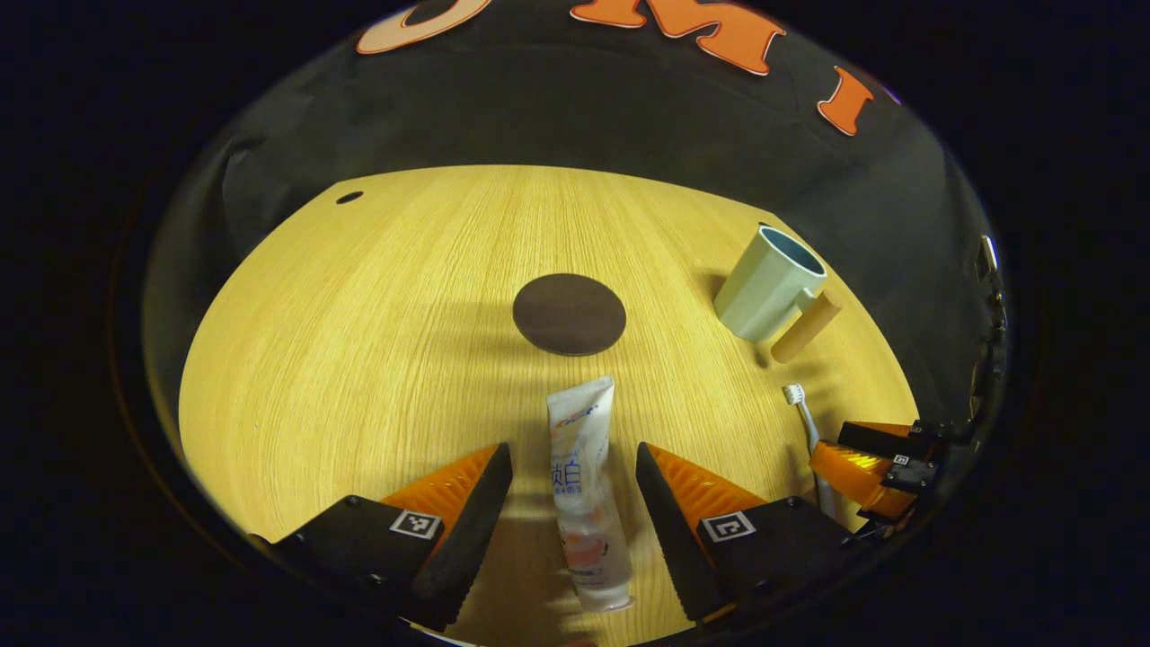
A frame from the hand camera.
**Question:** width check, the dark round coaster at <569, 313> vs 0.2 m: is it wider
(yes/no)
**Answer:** no

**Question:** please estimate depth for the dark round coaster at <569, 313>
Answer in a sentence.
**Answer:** The distance between the lens and the dark round coaster at <569, 313> is 21.4 cm.

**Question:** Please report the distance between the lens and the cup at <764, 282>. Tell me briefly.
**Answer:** The cup at <764, 282> sits 18.9 cm from the camera.

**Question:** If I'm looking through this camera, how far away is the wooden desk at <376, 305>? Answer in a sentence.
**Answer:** In camera coordinates, the wooden desk at <376, 305> has a depth of 18.9 cm.

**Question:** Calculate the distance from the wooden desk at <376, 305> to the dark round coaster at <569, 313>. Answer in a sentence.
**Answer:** The Euclidean distance from the wooden desk at <376, 305> to the dark round coaster at <569, 313> measures 15.6 cm.

